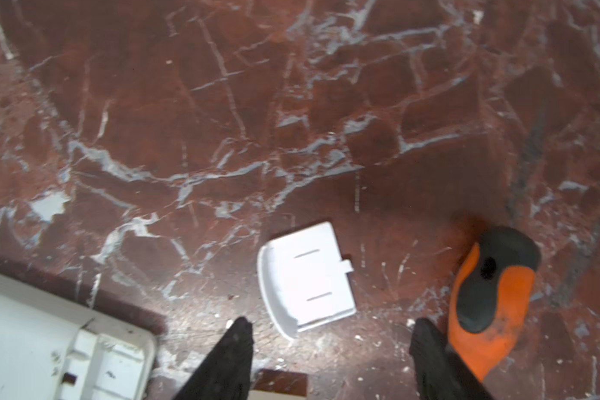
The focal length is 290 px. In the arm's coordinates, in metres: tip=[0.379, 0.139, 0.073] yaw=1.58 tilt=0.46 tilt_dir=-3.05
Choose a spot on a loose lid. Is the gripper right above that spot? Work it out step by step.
Loose lid: at (305, 276)
Spot straight below the gripper: (330, 263)
Offset right in the image ≈ -0.013 m
Offset up in the image ≈ -0.007 m
Image right, in the arm's axes = (cos(yaw), sin(yaw)) = (cos(1.58), sin(1.58)) = (-0.009, 1.000)
Image up, in the arm's axes = (-sin(yaw), cos(yaw)) = (-1.000, -0.009)
Move = offset right × image right + offset up × image up = -0.013 × (-0.009, 1.000) + (-0.007) × (-1.000, -0.009) = (0.007, -0.013) m
Goal = tip + move = (0.379, 0.139) + (0.007, -0.013) = (0.386, 0.126) m
Distance to move = √(0.007² + (-0.013)²) = 0.015 m
Lined up (within 0.02 m)? 0.015 < 0.02, so yes
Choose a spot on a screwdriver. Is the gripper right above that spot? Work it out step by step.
Screwdriver: at (493, 289)
Spot straight below the gripper: (330, 263)
Offset right in the image ≈ 0.076 m
Offset up in the image ≈ -0.005 m
Image right, in the arm's axes = (cos(yaw), sin(yaw)) = (cos(1.58), sin(1.58)) = (-0.009, 1.000)
Image up, in the arm's axes = (-sin(yaw), cos(yaw)) = (-1.000, -0.009)
Move = offset right × image right + offset up × image up = 0.076 × (-0.009, 1.000) + (-0.005) × (-1.000, -0.009) = (0.004, 0.076) m
Goal = tip + move = (0.379, 0.139) + (0.004, 0.076) = (0.383, 0.215) m
Distance to move = √(0.004² + 0.076²) = 0.076 m
Lined up (within 0.02 m)? 0.076 ≥ 0.02, so no
